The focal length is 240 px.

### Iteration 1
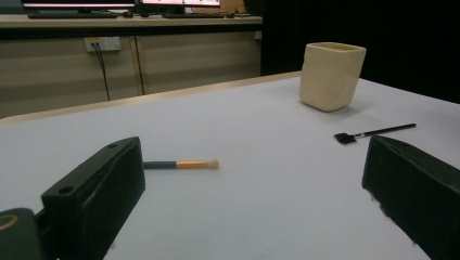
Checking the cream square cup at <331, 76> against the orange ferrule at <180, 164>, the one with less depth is the orange ferrule.
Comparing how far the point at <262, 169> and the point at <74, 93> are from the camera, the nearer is the point at <262, 169>.
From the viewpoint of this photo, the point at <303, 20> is 138.8cm away.
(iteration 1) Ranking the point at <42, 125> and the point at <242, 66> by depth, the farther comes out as the point at <242, 66>.

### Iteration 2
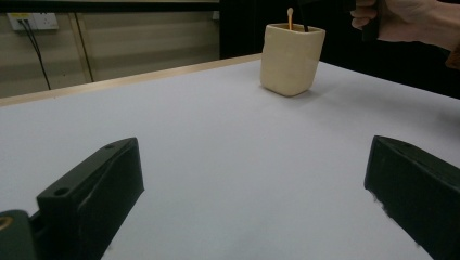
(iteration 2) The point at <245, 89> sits 44.0cm from the camera.
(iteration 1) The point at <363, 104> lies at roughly 47.3cm from the camera.
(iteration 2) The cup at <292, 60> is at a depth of 38.1cm.
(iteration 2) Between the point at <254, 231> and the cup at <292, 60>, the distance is 28.6cm.
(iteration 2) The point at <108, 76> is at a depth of 145.3cm.
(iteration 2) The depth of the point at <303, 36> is 36.0cm.
